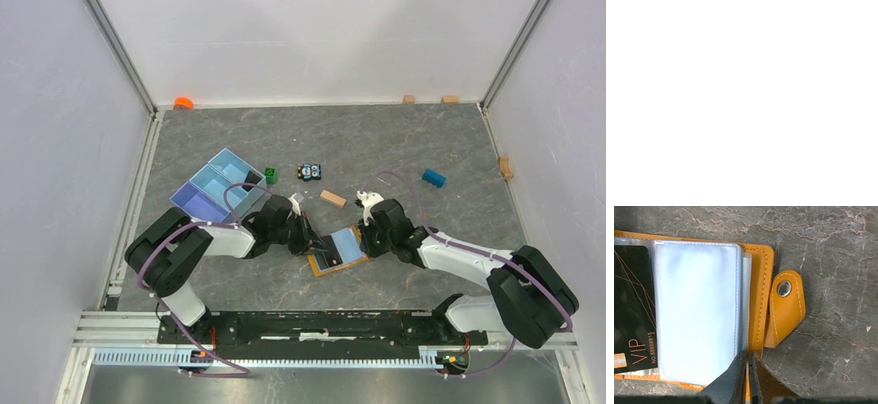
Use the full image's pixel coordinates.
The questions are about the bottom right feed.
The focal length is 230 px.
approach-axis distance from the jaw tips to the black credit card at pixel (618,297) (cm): 2
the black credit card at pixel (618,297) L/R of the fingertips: left
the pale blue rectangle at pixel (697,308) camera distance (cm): 14
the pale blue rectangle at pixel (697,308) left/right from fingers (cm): left by 3
